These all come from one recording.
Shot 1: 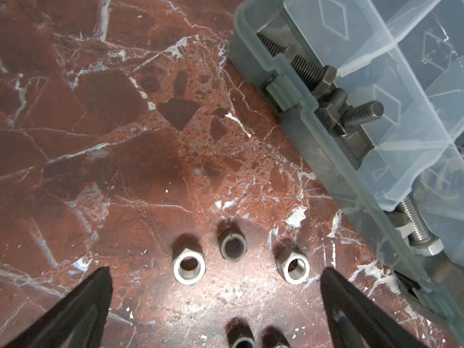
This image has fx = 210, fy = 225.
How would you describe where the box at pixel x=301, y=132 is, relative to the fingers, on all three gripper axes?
Right 6.0 cm, up 4.0 cm, forward 7.8 cm.
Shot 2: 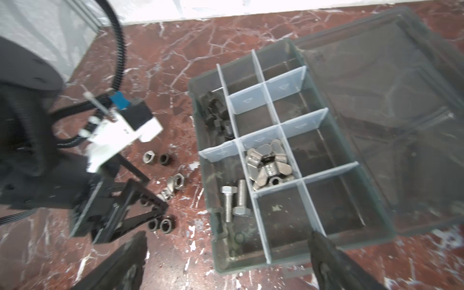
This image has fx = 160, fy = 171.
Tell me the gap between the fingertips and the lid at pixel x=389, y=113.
30.5 cm.
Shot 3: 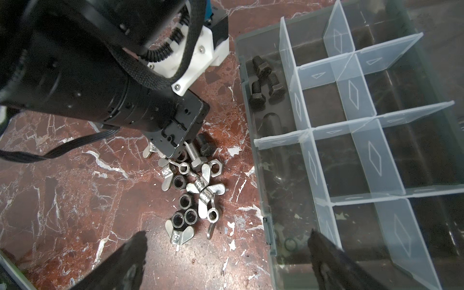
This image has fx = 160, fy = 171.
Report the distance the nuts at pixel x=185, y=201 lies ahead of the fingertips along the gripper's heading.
12.7 cm.
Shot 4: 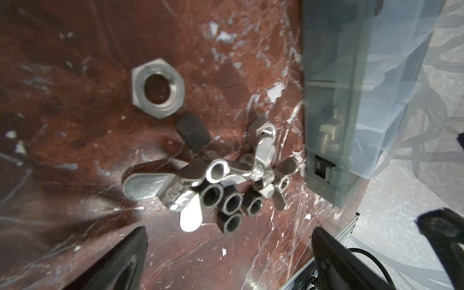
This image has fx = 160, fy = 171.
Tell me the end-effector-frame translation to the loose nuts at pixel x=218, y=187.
Left 0.8 cm, up 0.7 cm, forward 3.3 cm.
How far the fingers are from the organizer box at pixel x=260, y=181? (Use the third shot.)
10.3 cm.
